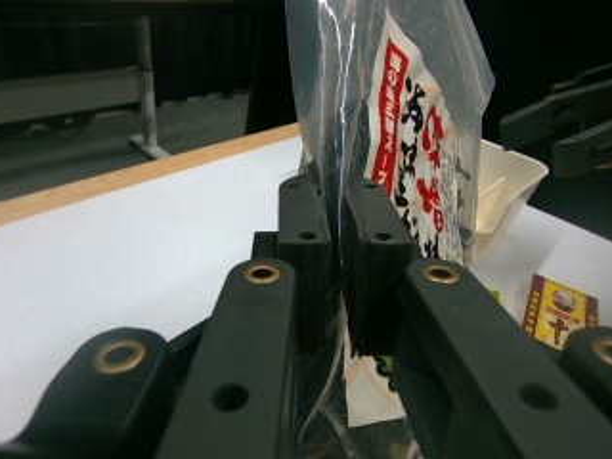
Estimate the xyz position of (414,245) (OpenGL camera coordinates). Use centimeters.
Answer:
(2.1, -0.3, -8.3)

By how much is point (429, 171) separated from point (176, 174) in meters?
0.429

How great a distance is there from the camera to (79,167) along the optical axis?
1.780 meters

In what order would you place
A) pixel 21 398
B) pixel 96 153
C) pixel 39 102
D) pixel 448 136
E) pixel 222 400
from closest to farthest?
pixel 222 400 < pixel 448 136 < pixel 21 398 < pixel 39 102 < pixel 96 153

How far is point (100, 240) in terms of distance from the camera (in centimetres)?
39.8

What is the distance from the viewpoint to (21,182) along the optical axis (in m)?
1.619

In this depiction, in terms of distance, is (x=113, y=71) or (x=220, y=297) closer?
(x=220, y=297)

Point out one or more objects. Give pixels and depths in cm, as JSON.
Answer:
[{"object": "bag", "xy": [414, 106], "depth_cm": 13.8}]

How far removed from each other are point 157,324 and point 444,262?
29.1cm

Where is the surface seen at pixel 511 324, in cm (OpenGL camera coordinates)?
(3.1, -1.4, -6.3)

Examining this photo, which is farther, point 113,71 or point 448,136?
point 113,71

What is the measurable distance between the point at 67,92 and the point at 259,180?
1491 millimetres

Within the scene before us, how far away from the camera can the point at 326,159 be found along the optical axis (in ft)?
0.358

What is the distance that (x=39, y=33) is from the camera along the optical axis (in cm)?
170.1

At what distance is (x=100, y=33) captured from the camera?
5.941ft

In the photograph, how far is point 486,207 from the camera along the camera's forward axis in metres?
0.498

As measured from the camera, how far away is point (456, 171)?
0.531ft

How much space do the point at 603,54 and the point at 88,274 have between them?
2.365 ft
